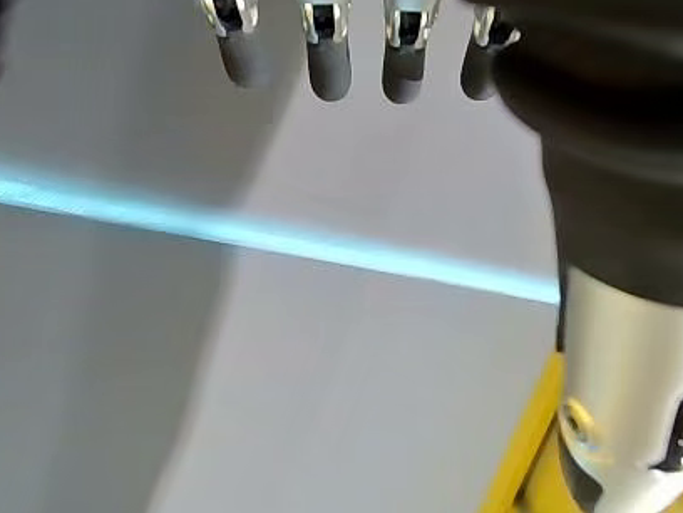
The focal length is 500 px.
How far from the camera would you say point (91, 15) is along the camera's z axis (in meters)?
0.518

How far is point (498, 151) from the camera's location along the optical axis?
27.30 inches

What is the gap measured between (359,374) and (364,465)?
0.566 feet

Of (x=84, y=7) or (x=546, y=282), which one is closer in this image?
(x=84, y=7)

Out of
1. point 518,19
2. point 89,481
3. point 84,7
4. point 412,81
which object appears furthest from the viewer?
point 89,481

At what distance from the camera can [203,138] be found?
59.2 centimetres

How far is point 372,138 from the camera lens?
0.643 metres

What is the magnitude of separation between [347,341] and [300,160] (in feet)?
0.902

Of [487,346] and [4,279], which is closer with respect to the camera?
[4,279]

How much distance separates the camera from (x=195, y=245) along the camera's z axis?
2.094ft

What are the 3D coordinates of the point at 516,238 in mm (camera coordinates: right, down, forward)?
(271, -28, 759)

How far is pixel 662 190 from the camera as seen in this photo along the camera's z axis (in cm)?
5.7

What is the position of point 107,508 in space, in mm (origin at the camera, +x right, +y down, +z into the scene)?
(-306, 332, 740)

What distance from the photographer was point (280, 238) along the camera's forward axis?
667 millimetres

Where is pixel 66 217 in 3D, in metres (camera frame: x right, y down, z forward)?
(-0.298, -0.045, 0.588)

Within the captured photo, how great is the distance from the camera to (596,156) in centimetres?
5.8

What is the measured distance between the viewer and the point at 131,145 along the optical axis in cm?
57.6

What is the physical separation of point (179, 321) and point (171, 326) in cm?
1.2

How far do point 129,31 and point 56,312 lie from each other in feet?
1.068

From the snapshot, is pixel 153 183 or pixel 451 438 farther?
pixel 451 438

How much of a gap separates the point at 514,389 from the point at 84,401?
646mm

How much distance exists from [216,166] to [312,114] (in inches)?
5.07

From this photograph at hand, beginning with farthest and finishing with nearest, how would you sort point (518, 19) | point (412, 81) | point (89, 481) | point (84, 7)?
point (89, 481) > point (84, 7) > point (412, 81) > point (518, 19)
